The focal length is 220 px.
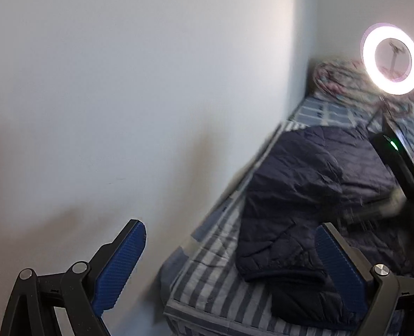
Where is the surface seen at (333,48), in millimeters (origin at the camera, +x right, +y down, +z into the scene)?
(1023, -999, 1361)

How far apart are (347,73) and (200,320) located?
144.2cm

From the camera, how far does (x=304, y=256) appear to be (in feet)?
0.930

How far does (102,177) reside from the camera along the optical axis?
182 mm

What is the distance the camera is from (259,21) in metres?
0.380

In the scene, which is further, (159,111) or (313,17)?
(313,17)

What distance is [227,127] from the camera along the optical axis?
0.392 meters

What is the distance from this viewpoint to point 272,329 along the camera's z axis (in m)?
0.208

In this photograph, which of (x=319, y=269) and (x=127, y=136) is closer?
(x=127, y=136)

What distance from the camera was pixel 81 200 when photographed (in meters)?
0.164

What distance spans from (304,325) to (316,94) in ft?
4.476

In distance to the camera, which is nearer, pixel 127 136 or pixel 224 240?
pixel 127 136

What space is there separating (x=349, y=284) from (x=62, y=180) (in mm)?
194

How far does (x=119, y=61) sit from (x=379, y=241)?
46.6cm

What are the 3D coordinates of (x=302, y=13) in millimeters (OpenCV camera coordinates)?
(419, -715, 730)

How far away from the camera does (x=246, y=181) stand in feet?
1.591

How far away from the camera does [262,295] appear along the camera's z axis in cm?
25.3
